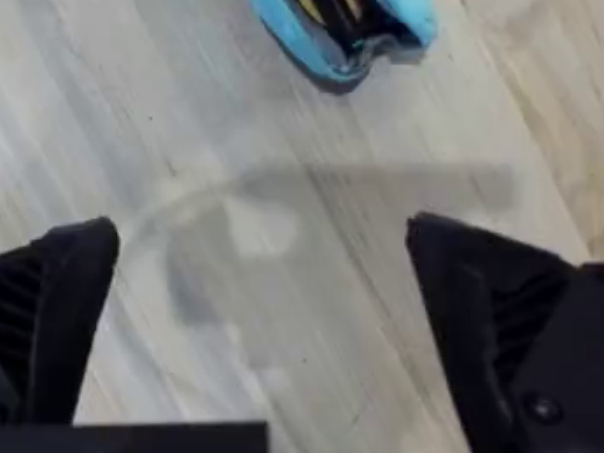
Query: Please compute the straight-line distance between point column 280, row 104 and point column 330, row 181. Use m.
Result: Around 0.058 metres
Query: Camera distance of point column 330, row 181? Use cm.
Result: Around 40.9 centimetres
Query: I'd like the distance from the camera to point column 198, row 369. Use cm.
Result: Around 42.5 centimetres
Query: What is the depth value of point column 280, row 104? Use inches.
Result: Around 15.8 inches
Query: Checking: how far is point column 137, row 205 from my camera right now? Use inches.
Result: Around 16.0 inches
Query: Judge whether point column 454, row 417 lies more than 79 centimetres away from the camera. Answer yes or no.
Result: No
